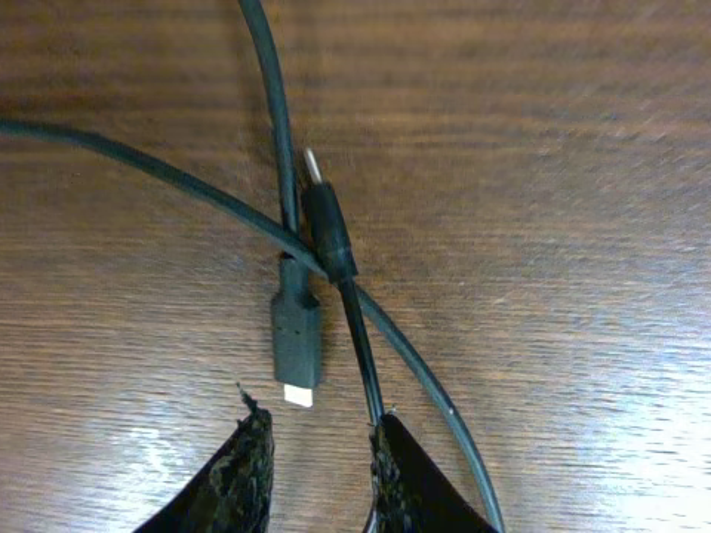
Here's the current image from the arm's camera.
How far does the TCP still need to travel forward to reach the level of the plug near [296, 316]?
~1.3 inches.
In the left-right direction, how far is the plug near [296, 316] from the fingers?
Left 0.3 inches.
how far is the plug near [296, 316] off the gripper line vertically in the hand cam
Up 0.3 inches.
